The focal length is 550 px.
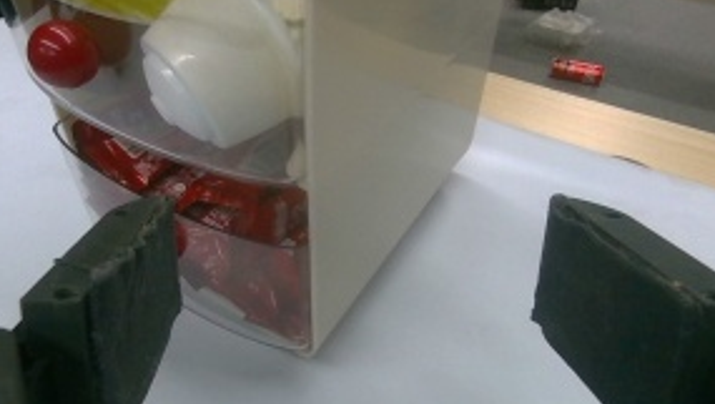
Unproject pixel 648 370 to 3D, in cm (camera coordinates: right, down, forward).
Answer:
(3.8, 2.2, 7.6)

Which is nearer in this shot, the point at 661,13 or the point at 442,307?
the point at 442,307

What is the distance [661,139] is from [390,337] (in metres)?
0.266

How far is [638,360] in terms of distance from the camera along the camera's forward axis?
78mm

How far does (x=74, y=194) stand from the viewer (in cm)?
29.1

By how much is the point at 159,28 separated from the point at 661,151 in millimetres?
352

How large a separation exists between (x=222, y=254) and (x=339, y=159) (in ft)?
0.195

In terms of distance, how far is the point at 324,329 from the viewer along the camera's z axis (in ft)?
0.678

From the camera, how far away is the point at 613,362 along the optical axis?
0.082 metres

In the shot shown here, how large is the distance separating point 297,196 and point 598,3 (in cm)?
236.4

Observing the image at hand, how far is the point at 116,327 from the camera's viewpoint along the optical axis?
69 millimetres

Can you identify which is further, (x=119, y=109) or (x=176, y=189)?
(x=176, y=189)

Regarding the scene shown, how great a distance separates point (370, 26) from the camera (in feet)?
0.471

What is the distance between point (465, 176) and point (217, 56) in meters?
0.207

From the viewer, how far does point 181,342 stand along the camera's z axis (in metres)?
0.229

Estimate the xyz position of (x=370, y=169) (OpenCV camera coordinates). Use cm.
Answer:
(0.4, -1.1, 18.4)

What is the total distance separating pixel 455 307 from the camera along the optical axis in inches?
9.84

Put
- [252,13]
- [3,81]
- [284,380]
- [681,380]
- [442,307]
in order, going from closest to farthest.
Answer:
[681,380], [252,13], [284,380], [442,307], [3,81]

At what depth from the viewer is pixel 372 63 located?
0.503 feet

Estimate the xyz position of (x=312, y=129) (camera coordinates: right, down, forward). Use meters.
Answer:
(-0.012, -0.018, 0.137)

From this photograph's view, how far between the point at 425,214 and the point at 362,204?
0.108m

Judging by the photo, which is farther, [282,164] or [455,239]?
[455,239]

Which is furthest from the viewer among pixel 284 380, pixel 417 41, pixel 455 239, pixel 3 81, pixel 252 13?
pixel 3 81
